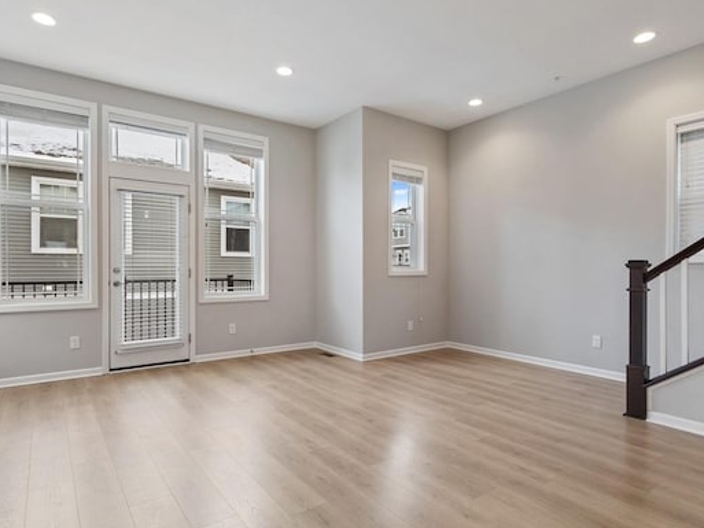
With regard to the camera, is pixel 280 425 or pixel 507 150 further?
pixel 507 150

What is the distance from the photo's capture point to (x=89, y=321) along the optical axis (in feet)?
14.2

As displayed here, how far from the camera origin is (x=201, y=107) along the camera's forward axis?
5.08 meters

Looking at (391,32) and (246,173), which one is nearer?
(391,32)

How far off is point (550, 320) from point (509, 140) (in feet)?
7.48

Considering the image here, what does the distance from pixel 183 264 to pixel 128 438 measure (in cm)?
251

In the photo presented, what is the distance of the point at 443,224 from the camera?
599cm

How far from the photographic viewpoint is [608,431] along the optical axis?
290 cm

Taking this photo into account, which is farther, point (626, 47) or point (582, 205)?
point (582, 205)

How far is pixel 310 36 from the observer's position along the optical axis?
141 inches

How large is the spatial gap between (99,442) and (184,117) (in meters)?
3.73

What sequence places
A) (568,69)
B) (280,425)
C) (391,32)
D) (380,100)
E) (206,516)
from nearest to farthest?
(206,516) → (280,425) → (391,32) → (568,69) → (380,100)

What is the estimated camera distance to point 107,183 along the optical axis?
4449 millimetres

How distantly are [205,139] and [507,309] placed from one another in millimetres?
4347

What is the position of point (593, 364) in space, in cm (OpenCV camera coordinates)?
(256, 106, 442)

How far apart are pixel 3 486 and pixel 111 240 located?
113 inches

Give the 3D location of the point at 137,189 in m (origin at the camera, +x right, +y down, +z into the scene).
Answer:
(-2.41, -0.84, 4.64)

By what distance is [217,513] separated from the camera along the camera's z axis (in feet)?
6.20

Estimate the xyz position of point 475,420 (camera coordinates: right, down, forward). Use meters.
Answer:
(0.92, 1.17, 3.11)

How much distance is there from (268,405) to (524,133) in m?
4.28

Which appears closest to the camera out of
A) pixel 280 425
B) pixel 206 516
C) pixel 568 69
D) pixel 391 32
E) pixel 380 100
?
pixel 206 516

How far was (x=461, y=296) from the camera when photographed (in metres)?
5.84

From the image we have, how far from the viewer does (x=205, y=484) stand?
2.14 meters
